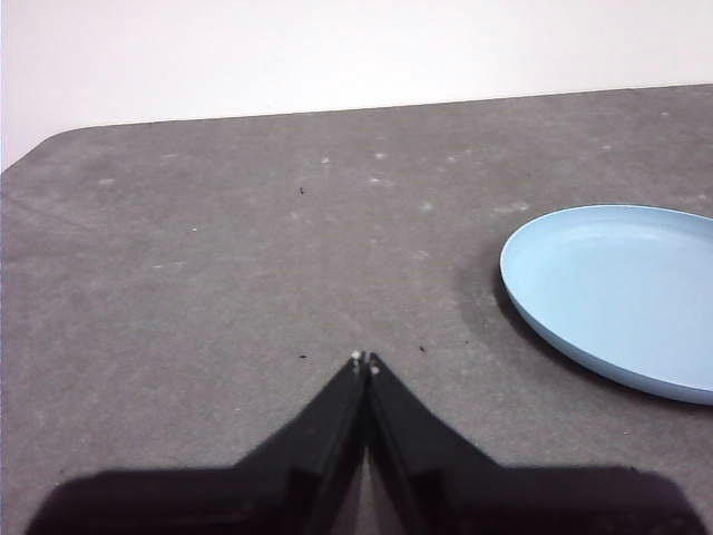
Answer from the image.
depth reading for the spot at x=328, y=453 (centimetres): 8.3
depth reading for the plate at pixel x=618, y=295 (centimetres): 33.7
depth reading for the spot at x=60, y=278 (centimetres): 38.6
